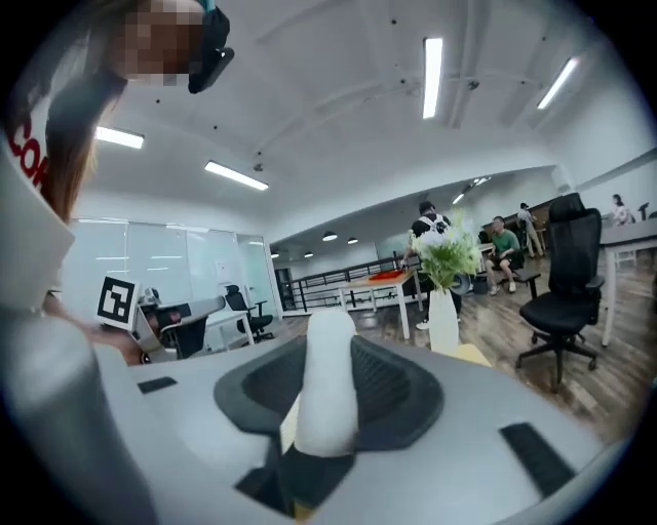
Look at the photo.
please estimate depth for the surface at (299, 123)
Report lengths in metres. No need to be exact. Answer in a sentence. The surface at (299, 123) lies at roughly 2.3 m from the camera.
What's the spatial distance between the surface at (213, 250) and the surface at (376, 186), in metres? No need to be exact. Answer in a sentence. The estimated distance from the surface at (376, 186) to the surface at (213, 250) is 3.6 m.
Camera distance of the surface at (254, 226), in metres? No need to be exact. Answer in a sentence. Along the camera's viewing axis, the surface at (254, 226) is 3.7 m out.
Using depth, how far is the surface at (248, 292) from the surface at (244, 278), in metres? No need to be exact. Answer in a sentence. The surface at (244, 278) lies at a distance from the surface at (248, 292) of about 0.3 m.
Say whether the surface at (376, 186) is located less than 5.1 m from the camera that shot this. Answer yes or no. yes
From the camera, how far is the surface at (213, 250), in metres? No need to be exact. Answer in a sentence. The z-distance from the camera to the surface at (213, 250) is 2.6 m.
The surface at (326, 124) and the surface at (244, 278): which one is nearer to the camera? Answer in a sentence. Looking at the surface at (326, 124) and the surface at (244, 278), what sits nearer the lens is the surface at (326, 124).
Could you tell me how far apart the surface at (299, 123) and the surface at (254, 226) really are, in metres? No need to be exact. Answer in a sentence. The actual distance between the surface at (299, 123) and the surface at (254, 226) is close to 2.6 m.
